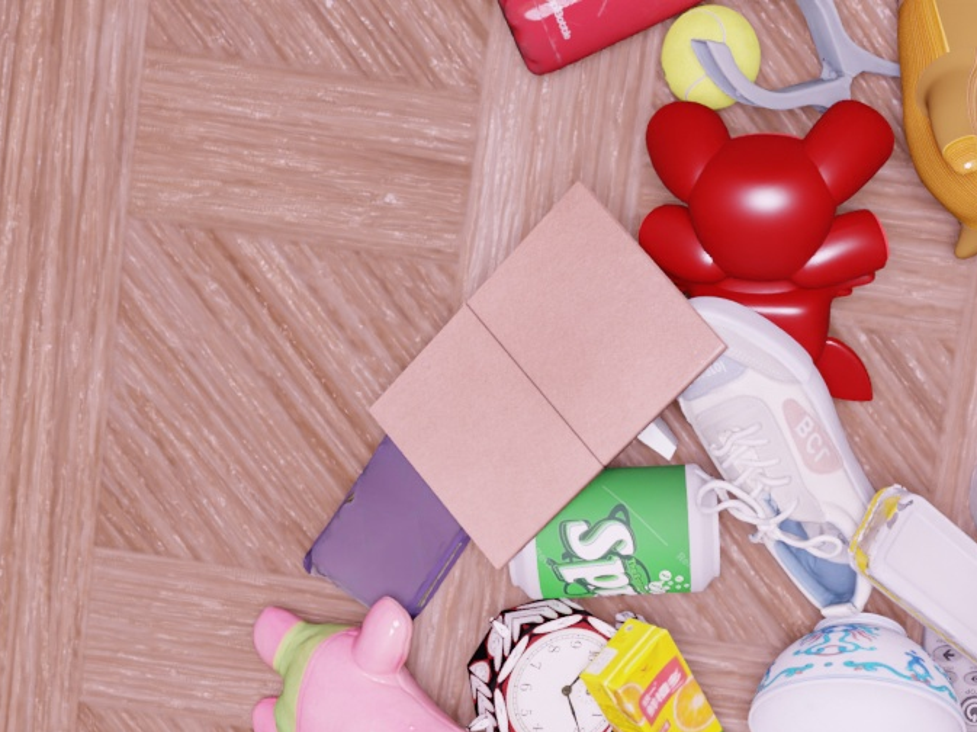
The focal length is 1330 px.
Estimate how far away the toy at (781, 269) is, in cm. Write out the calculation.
Edge pixels: (843, 100), (843, 400)
Physical span ≈ 19.5 cm
Span in the image = 400 - 100 = 300 px
Depth = focal length * physical span / span in the image = 1330 * 19.5 / 300 = 86.5 cm
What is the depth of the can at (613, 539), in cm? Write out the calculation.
Edge pixels: (510, 561), (719, 550)
Physical span ≈ 14.3 cm
Span in the image = sqrt((719 - 510)^2 + (561 - 550)^2) = 209 px
Depth = focal length * physical span / span in the image = 1330 * 14.3 / 209 = 91.0 cm
